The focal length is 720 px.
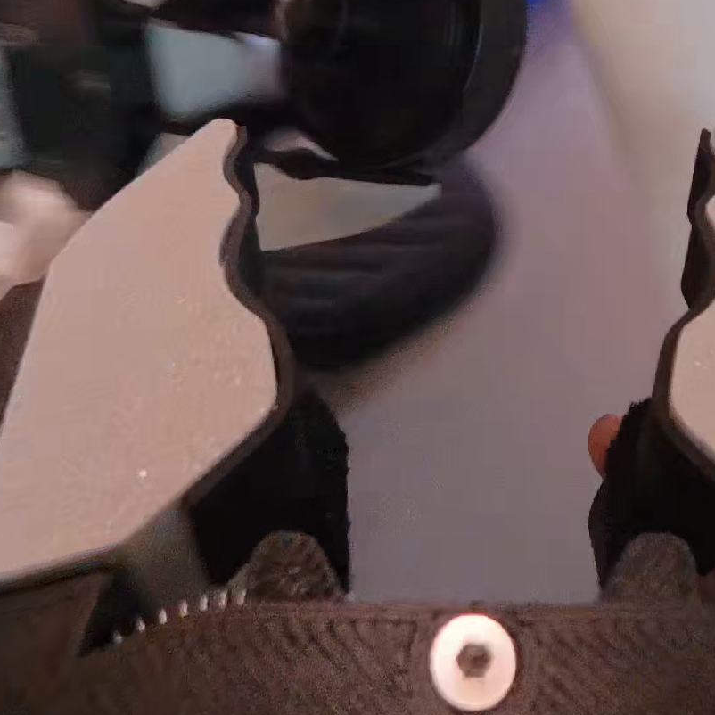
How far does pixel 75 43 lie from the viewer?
206mm

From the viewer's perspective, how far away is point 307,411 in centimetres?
32.6

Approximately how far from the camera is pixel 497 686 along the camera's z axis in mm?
57

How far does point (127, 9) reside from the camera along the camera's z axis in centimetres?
20.0

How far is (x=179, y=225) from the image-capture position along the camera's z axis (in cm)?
10.1

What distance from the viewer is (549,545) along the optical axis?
245mm

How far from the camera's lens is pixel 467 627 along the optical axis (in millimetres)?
59

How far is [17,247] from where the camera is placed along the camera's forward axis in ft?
0.94

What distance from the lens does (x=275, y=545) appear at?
0.225ft
